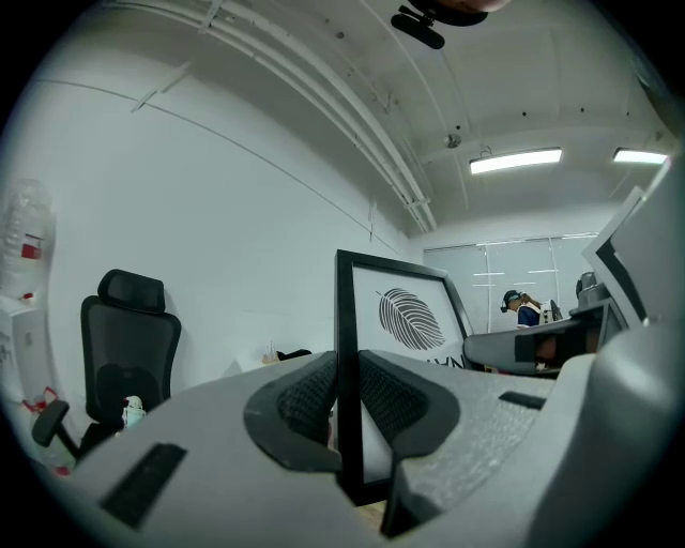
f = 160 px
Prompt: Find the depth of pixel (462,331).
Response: Somewhere near 14.7 cm.

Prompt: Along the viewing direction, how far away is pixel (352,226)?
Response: That's 180.5 cm.

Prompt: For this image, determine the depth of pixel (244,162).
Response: I'd estimate 92.5 cm.

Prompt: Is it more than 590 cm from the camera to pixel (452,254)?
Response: no

